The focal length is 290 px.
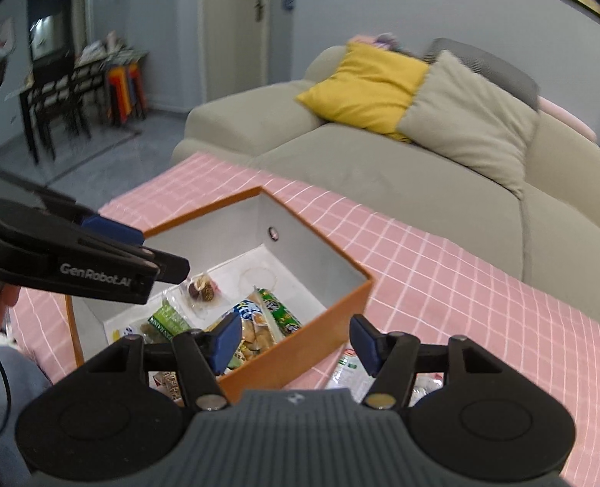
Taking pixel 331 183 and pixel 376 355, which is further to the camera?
pixel 331 183

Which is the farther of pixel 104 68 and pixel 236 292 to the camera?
pixel 104 68

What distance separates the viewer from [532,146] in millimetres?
748

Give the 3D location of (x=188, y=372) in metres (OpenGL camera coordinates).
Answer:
(-0.029, -0.034, -0.066)

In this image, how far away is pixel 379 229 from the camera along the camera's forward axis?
521 millimetres

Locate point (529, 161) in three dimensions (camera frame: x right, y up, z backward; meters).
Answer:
(0.839, 0.308, -0.769)

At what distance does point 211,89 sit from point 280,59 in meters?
0.776

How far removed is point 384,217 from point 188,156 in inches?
22.97

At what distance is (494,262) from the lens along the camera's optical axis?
1.621 feet

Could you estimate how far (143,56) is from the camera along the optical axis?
1848 millimetres

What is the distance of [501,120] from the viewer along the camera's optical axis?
0.703 metres

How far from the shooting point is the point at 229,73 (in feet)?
7.365

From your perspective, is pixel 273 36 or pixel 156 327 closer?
pixel 156 327

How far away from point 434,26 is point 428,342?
50.49 inches

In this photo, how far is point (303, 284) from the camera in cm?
40.8

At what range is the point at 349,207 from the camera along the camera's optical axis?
1.845 feet

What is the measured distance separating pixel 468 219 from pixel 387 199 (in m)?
0.200

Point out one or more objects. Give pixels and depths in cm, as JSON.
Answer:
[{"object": "green striped packet", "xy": [280, 313], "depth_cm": 31.3}, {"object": "green pouch", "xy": [168, 321], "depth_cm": 29.8}]
